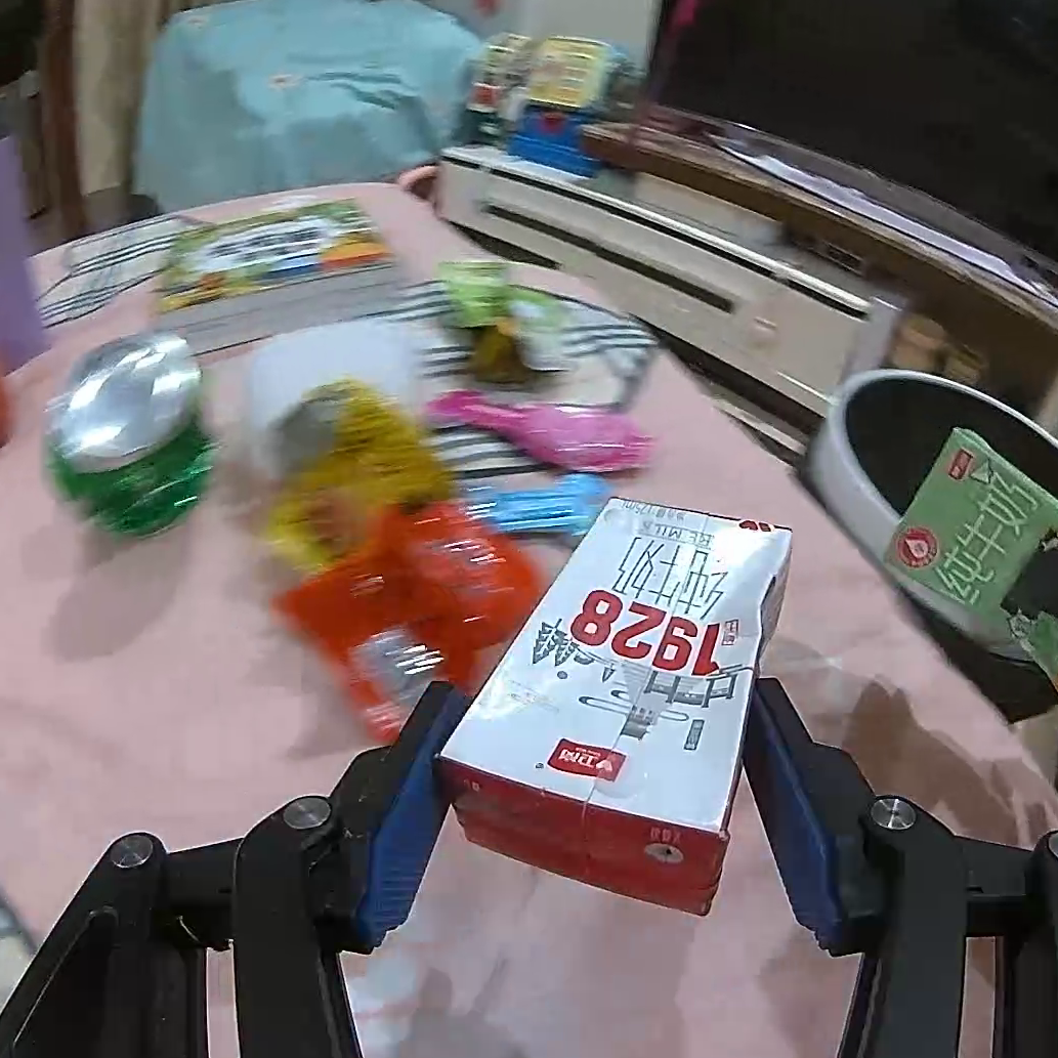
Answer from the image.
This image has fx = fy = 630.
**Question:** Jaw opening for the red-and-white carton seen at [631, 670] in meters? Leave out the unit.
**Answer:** 0.044

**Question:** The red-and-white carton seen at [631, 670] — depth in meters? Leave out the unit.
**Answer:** 0.110

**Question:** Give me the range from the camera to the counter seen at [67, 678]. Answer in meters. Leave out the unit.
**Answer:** 0.166

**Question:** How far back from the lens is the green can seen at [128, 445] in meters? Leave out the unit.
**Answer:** 0.171

